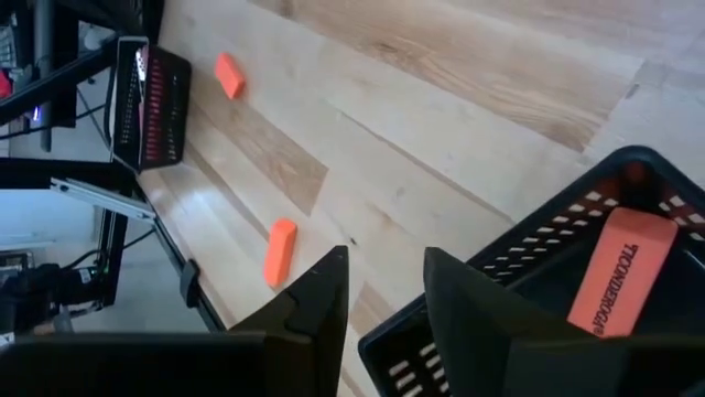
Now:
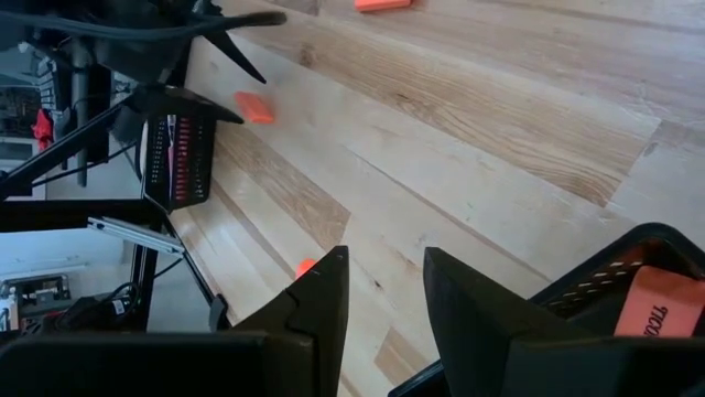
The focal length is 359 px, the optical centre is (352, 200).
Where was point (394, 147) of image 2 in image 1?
[375, 99]
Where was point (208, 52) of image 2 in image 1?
[185, 5]
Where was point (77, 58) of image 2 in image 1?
[40, 10]
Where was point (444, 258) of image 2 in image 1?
on the gripper
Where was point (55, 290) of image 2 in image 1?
[19, 268]
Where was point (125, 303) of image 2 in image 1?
[92, 272]
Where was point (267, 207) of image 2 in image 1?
[242, 168]
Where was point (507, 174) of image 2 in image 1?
[488, 123]
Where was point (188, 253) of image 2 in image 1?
[160, 218]
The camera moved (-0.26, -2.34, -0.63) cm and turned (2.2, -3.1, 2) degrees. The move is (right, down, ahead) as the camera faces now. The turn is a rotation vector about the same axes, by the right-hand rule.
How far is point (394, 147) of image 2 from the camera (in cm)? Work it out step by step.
Match in image 1: (375, 99)
Lens distortion: small
With the camera's turn undone = (375, 99) rotated by (-2.2, 3.1, -2) degrees = (391, 112)
Parallax in y = 112 - 147 = -35 px
Pixels from centre = 112 - 200 = -88 px
Depth = (focal length × move down - pixels from centre × move ahead) / parallax = (359 × (-2.34) - (-88) × (-0.63)) / (-35) = (-840.06 - 55.44) / (-35) = -895.5 / (-35) = 25.6 cm
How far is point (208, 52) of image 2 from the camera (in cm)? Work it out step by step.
Match in image 1: (185, 5)
Lens distortion: small
With the camera's turn undone = (185, 5) rotated by (-2.2, 3.1, -2) degrees = (205, 32)
Parallax in y = 32 - 52 = -20 px
Pixels from centre = 32 - 200 = -168 px
Depth = (focal length × move down - pixels from centre × move ahead) / parallax = (359 × (-2.34) - (-168) × (-0.63)) / (-20) = (-840.06 - 105.84) / (-20) = -945.9 / (-20) = 47.3 cm
